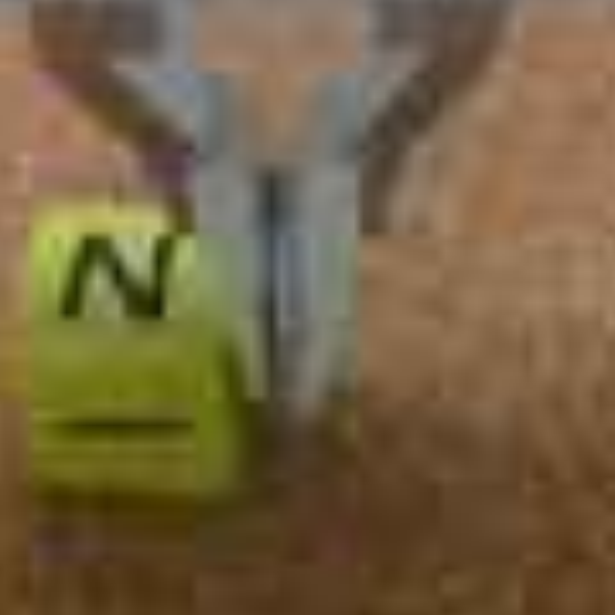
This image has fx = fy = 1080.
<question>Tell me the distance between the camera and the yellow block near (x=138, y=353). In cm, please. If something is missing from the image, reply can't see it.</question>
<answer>16.2</answer>
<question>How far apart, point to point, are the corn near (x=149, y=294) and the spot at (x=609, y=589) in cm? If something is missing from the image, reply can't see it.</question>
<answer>can't see it</answer>
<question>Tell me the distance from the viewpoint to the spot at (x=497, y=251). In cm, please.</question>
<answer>22.3</answer>
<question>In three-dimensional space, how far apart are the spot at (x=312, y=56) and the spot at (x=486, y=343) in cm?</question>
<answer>9.9</answer>
